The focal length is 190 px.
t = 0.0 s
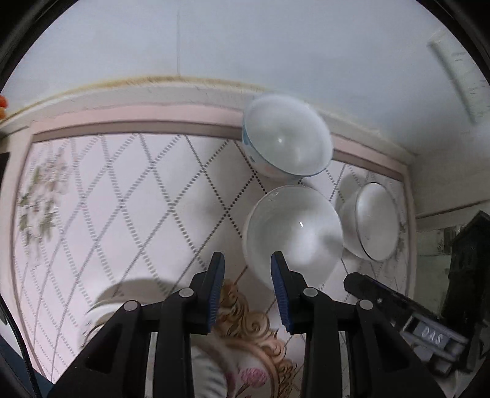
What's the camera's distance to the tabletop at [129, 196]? 19.9 cm
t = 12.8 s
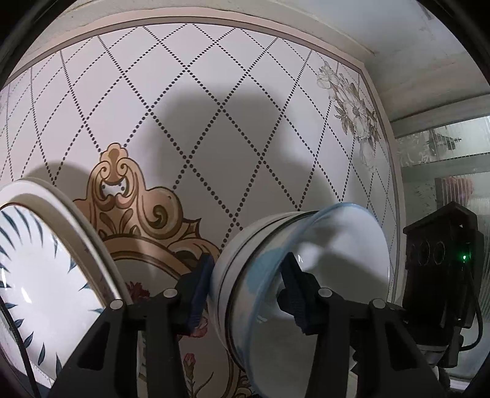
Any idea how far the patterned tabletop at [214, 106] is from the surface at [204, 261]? 13.4 cm
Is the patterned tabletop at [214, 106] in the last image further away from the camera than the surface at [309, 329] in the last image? yes
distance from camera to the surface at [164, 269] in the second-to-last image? 19.6 cm
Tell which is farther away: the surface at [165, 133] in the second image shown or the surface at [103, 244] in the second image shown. the surface at [165, 133] in the second image shown
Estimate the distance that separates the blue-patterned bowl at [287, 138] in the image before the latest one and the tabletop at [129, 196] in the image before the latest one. 22.5 cm
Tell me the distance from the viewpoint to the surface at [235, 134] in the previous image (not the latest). 24.9 cm
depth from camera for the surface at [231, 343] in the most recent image 7.0 cm
